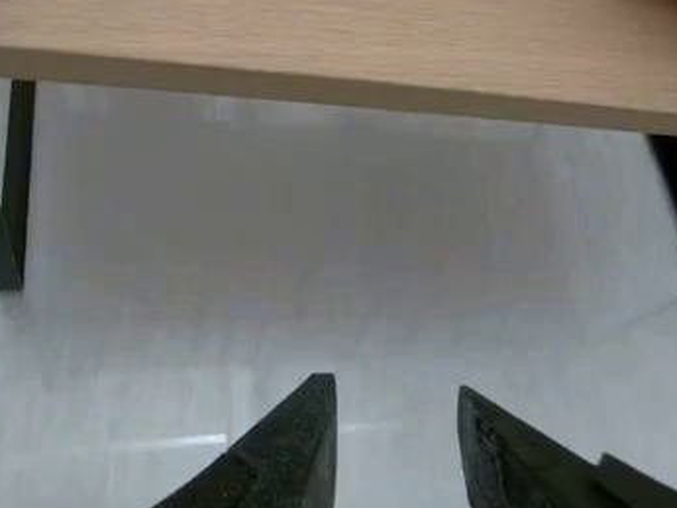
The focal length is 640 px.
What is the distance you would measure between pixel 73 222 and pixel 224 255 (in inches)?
2.70

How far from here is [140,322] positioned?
0.272m

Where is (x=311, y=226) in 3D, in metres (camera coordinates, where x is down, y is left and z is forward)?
(-0.013, 0.014, 0.320)

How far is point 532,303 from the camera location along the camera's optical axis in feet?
1.117

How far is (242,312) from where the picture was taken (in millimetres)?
289

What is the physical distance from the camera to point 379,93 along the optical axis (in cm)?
17.9

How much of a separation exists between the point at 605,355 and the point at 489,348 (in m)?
0.069

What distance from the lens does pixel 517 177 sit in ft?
1.238

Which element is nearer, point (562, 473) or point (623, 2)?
point (562, 473)

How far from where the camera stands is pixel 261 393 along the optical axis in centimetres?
27.5

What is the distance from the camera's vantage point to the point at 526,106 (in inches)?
7.63

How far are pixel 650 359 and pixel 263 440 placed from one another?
0.326 meters

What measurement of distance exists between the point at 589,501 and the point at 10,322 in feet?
0.822

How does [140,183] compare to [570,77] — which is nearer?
[570,77]

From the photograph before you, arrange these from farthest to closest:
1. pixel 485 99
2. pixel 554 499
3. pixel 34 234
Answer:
pixel 34 234 → pixel 485 99 → pixel 554 499

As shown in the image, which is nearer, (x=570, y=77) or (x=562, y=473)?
(x=562, y=473)

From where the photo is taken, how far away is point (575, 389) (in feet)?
1.066

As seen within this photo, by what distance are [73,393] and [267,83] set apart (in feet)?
0.517

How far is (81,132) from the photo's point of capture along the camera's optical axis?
1.000 feet

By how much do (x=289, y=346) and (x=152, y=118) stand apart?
0.134 metres

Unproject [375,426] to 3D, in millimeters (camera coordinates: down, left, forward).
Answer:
(78, -17, 284)

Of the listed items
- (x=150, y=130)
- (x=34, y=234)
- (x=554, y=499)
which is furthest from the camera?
(x=150, y=130)

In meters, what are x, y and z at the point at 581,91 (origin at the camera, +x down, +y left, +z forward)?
(-0.050, -0.074, 0.199)
